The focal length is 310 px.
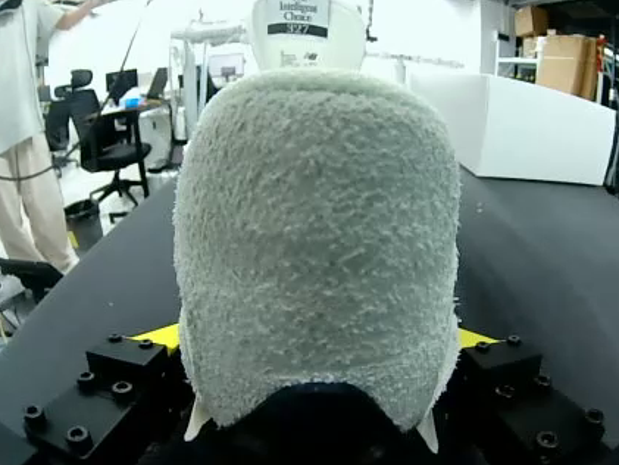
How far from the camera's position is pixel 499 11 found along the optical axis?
3.301m

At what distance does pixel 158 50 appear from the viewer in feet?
12.219

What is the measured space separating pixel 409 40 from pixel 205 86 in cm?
317.5

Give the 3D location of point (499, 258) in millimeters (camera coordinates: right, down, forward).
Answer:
(145, 22, 207)

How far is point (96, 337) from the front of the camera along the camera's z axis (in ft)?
0.444

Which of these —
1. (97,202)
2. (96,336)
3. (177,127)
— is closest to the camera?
(96,336)

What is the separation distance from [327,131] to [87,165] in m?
2.396

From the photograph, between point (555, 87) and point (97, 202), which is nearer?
point (97, 202)

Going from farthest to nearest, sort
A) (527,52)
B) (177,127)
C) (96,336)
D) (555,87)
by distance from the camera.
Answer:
(527,52), (555,87), (177,127), (96,336)

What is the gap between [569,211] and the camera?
285 mm

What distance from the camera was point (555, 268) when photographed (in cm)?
18.8

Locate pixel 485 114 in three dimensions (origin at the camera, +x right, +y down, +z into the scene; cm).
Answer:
(22.8, -15.0, 33.5)

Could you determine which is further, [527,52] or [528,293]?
[527,52]

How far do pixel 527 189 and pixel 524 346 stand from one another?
36.9 cm

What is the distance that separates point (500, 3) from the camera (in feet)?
10.604

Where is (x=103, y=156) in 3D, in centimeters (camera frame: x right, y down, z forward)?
(-149.0, -52.0, 184.4)

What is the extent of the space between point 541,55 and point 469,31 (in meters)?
1.578

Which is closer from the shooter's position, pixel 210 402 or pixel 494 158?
pixel 210 402

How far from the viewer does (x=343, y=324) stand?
5.7cm

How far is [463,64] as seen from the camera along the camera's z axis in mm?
3754

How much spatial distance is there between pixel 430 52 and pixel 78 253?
15.369 feet

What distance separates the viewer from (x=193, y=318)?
0.211 feet

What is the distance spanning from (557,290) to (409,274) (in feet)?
0.626
